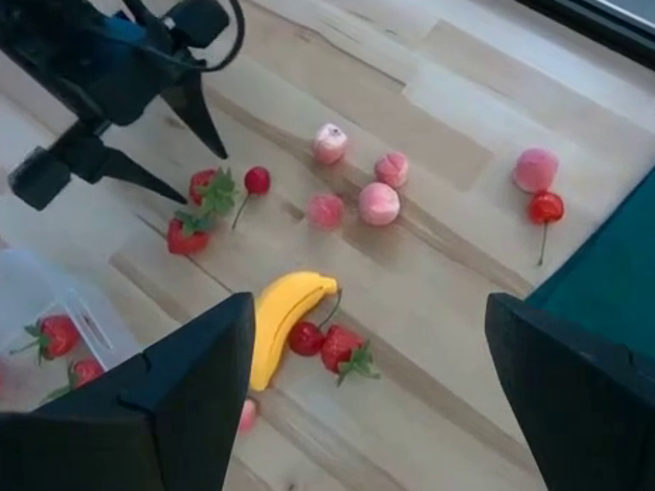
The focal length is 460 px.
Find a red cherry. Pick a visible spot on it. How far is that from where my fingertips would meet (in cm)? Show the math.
Where the fingertips would meet: at (386, 313), depth ≈ 10.9 cm
Red cherry: at (305, 337), depth ≈ 33.3 cm
Forward = object depth - fingertip depth = 33.3 - 10.9 = 22.4 cm
Right of the fingertips ≈ -3.6 cm
Down from the fingertips ≈ 5.5 cm
Straight-line distance = sqrt(forward^2 + right^2 + down^2) = sqrt(22.4^2 + (-3.6)^2 + 5.5^2) = 23.3 cm
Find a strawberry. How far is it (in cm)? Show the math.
Position in the image: (346, 355)
Opposite edges: (324, 362), (367, 347)
Apparent size = sqrt((367 - 324)^2 + (362 - 347)^2) = 46 px
Physical size ≈ 3.2 cm
Distance from the camera = focal length * physical size / apparent size = 460 * 3.2 / 46 = 32.0 cm
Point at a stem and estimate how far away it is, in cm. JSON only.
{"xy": [339, 290], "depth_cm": 36.0}
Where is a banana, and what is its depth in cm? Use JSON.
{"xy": [292, 294], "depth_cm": 33.4}
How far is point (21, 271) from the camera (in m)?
0.391
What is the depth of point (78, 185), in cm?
40.9
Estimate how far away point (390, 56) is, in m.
0.415
